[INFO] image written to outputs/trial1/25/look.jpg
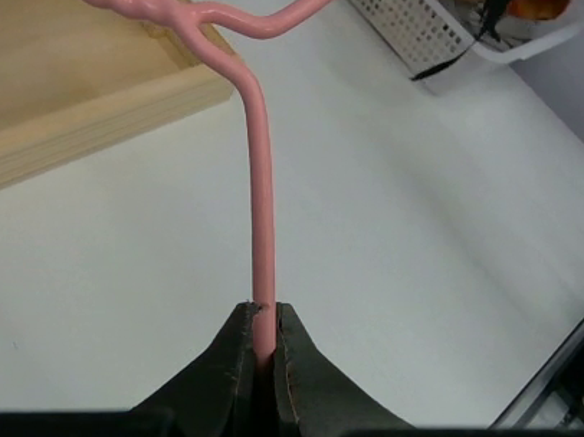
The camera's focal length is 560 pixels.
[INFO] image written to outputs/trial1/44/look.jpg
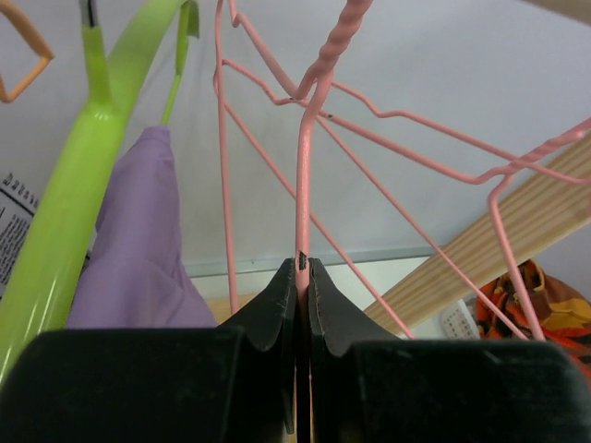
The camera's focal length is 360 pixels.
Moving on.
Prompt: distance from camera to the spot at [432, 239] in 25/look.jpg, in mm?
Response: Roughly 592 millimetres from the viewpoint.

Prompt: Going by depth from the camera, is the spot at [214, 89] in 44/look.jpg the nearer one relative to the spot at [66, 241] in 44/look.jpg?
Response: No.

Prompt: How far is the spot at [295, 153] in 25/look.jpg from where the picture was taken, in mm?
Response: The spot at [295, 153] in 25/look.jpg sits about 580 millimetres away.

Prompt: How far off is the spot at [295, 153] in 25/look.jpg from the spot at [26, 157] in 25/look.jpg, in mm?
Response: My estimate is 260 millimetres.

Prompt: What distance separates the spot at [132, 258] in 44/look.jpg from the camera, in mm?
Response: Estimated at 187 millimetres.

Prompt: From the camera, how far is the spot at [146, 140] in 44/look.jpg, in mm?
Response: Close to 231 millimetres.

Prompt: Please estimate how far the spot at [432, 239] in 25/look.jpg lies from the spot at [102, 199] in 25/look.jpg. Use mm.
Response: approx 331 millimetres

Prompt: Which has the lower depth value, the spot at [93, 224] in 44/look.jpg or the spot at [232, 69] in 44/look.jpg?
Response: The spot at [93, 224] in 44/look.jpg is closer.

